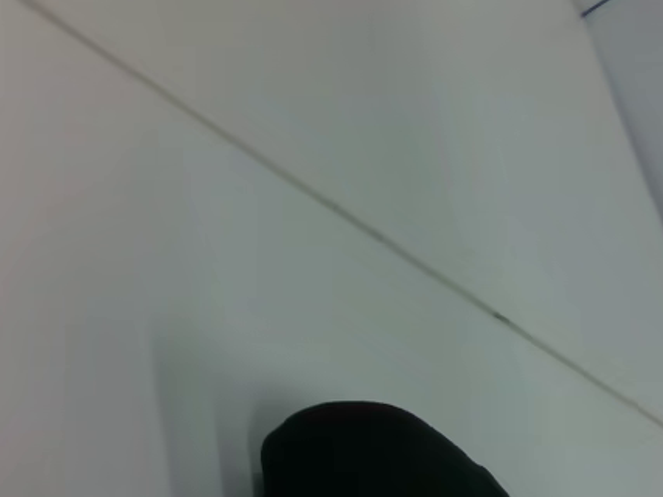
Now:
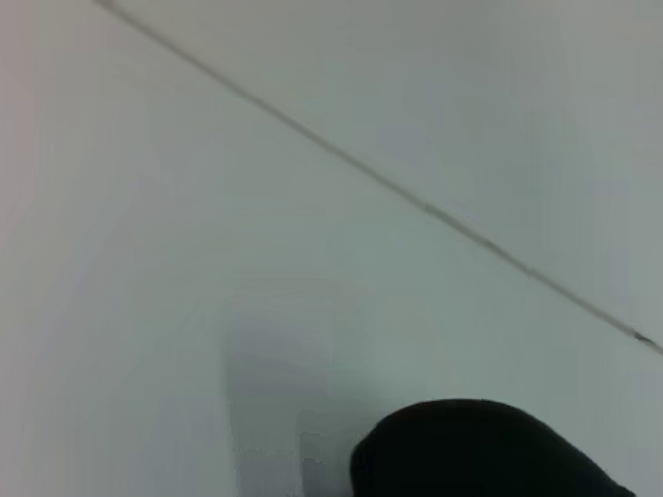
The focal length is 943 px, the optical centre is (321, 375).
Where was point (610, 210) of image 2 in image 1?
[481, 195]
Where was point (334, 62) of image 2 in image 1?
[245, 59]
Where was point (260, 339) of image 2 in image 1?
[180, 333]
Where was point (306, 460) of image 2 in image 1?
[218, 441]
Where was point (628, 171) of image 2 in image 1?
[499, 155]
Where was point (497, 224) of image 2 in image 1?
[383, 214]
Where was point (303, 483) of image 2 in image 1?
[216, 461]
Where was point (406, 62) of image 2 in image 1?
[308, 55]
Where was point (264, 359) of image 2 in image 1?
[184, 352]
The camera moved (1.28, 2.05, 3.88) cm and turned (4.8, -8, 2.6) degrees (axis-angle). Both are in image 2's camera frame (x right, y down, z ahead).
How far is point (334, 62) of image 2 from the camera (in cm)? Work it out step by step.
In image 1: (245, 59)
Lens distortion: small
Corrected for the turn = (245, 59) rotated by (-4.8, 8, -2.6) degrees = (365, 146)
Parallax in y = 146 − 62 = 84 px
Pixels from centre = 146 − 375 = -229 px
Depth = (focal length × move down − pixels from centre × move ahead) ÷ parallax = (943 × 2.05 − (-229) × 3.88) ÷ 84 = (1933.15 − (-888.52)) ÷ 84 = 2821.67 ÷ 84 = 33.6 cm
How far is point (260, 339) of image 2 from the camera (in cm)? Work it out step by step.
In image 1: (180, 333)
Lens distortion: small
Corrected for the turn = (180, 333) rotated by (-4.8, 8, -2.6) degrees = (313, 416)
Parallax in y = 416 − 339 = 77 px
Pixels from centre = 416 − 375 = 41 px
Depth = (focal length × move down − pixels from centre × move ahead) ÷ parallax = (943 × 2.05 − 41 × 3.88) ÷ 77 = (1933.15 − 159.08) ÷ 77 = 1774.07 ÷ 77 = 23.0 cm
